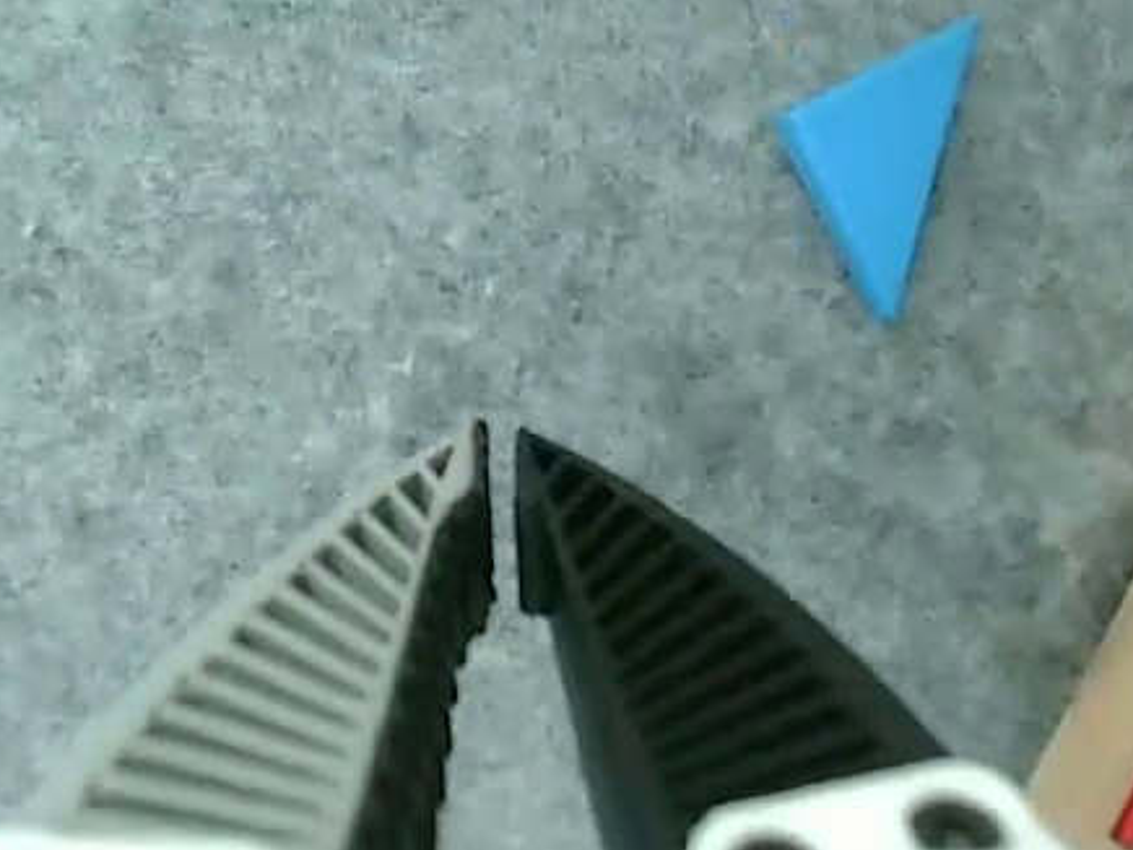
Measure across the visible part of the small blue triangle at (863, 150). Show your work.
Actual span ≈ 2.6 cm
Edge pixels: (774, 125), (939, 171)
Span in pixels = √((939 - 774)² + (171 - 125)²) = 171 px
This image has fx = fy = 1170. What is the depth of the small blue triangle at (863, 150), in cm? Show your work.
Distance from the camera = focal length · actual span / span in pixels = 1170 · 2.6 / 171 = 17.8 cm
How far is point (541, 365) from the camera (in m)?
0.177
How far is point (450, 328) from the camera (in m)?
0.176
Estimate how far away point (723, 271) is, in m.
0.180
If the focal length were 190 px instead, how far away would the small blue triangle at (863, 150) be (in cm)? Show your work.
Distance from the camera = focal length · actual span / span in pixels = 190 · 2.6 / 171 = 2.9 cm
